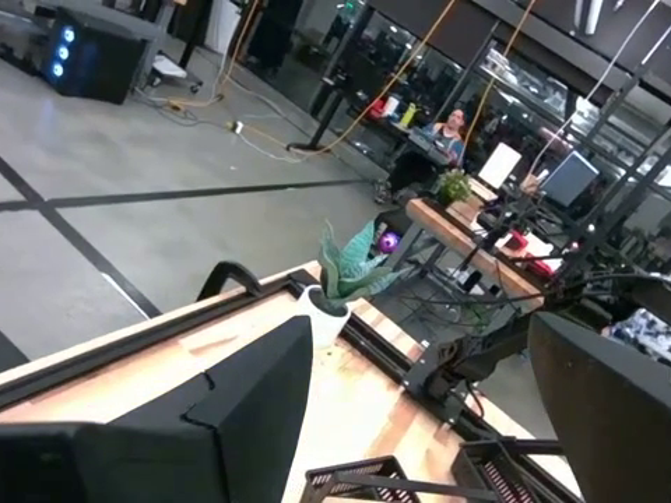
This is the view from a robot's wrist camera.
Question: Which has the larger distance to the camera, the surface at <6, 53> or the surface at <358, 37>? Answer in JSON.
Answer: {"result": "surface at <358, 37>"}

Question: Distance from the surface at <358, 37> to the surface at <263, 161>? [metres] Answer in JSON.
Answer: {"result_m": 1.51}

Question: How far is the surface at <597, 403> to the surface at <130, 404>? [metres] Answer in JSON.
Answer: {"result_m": 0.59}

